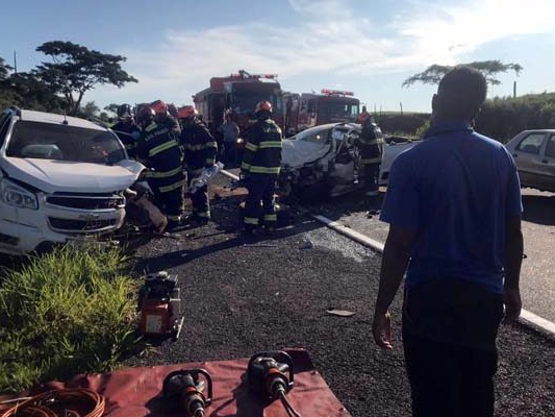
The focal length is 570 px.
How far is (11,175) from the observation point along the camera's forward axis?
6.16 m

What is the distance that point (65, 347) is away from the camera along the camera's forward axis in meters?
4.23

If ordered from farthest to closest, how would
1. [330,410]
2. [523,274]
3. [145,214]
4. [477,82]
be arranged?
1. [145,214]
2. [523,274]
3. [330,410]
4. [477,82]

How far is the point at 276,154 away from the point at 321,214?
2284 mm

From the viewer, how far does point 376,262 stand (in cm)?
717

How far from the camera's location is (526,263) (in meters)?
7.05

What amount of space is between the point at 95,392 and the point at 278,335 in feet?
5.55

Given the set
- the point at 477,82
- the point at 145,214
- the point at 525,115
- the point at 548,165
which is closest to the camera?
the point at 477,82

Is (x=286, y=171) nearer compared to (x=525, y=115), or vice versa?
(x=286, y=171)

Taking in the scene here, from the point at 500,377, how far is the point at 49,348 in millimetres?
3299

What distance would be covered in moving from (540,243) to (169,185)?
18.3 ft

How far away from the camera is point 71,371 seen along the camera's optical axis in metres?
3.96

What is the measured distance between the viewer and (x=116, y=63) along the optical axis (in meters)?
47.7

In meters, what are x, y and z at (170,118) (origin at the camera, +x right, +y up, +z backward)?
(-1.83, 1.54, -9.66)

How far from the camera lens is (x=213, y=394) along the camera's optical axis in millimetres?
3548

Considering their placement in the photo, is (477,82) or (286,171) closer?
(477,82)

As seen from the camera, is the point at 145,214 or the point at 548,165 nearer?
the point at 145,214

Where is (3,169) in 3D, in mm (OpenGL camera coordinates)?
(-3064, 437, -6302)

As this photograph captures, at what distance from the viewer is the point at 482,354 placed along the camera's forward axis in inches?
92.3

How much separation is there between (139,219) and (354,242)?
313 cm

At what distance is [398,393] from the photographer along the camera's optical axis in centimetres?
374

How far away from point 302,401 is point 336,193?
8324 millimetres

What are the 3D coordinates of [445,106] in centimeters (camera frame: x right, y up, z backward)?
(72, 43, -243)
